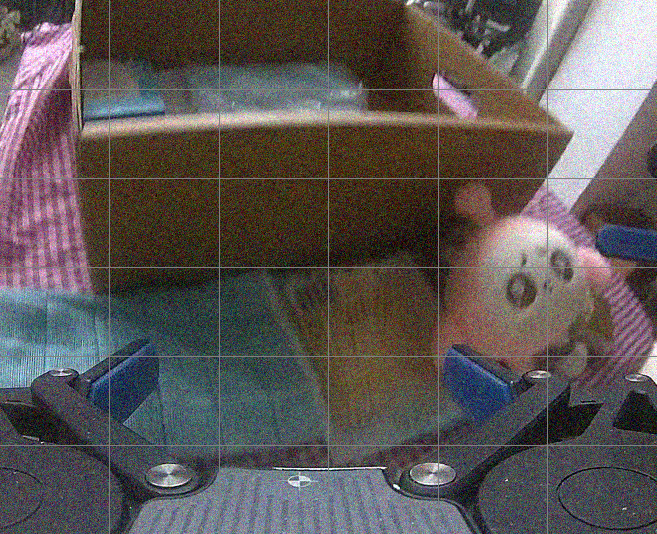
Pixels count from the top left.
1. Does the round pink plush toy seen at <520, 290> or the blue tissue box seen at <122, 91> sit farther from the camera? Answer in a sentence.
It would be the blue tissue box.
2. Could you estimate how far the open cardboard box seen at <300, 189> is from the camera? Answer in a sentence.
The camera is 9.1 inches from the open cardboard box seen at <300, 189>.
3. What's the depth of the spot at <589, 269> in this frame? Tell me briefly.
Roughly 10.4 inches from the viewpoint.
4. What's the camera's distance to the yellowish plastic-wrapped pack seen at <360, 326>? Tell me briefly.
Roughly 10.7 inches.
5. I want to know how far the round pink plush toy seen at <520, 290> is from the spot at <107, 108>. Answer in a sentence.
It comes to 12.9 inches.
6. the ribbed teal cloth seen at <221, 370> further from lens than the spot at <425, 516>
Yes.
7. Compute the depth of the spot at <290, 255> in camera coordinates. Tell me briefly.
About 10.9 inches from the camera.
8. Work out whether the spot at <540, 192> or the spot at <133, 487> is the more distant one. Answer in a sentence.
The spot at <540, 192> is further.
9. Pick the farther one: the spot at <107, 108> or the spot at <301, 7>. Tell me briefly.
Probably the spot at <301, 7>.
